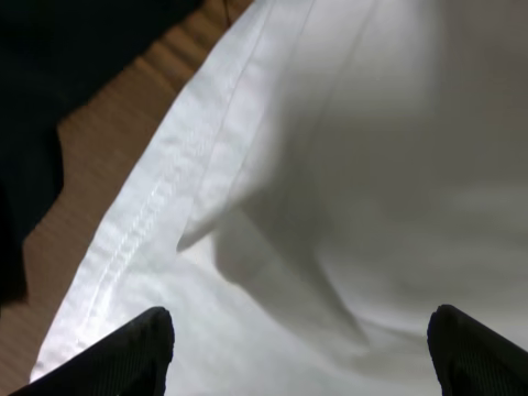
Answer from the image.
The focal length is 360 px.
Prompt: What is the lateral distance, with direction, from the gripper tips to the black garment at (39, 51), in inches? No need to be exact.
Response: Maybe 4 in to the left.

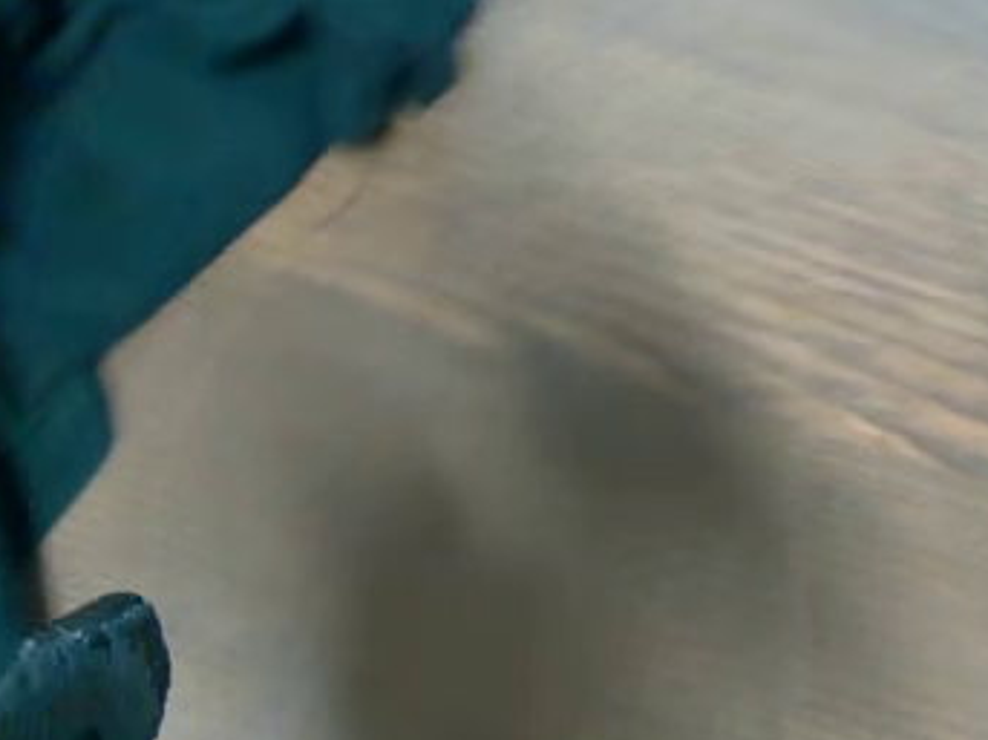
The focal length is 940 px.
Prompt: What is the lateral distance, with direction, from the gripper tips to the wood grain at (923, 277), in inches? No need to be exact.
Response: Maybe 4 in to the right.

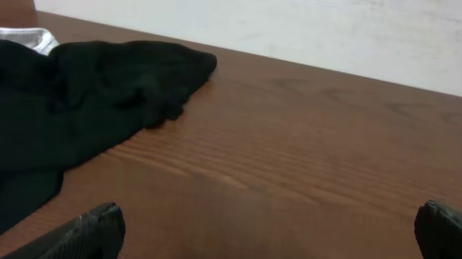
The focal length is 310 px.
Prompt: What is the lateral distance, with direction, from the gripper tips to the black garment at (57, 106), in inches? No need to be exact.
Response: Maybe 9 in to the left.

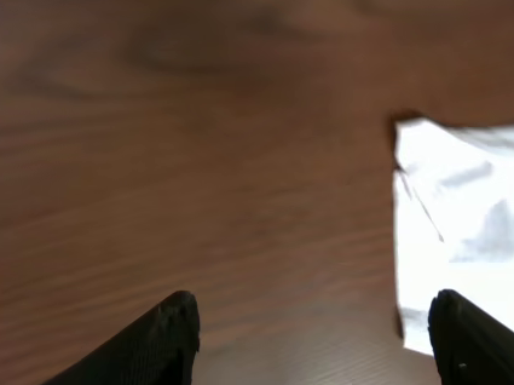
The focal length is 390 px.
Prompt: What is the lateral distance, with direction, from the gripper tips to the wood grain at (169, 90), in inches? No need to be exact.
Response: Maybe 5 in to the left.

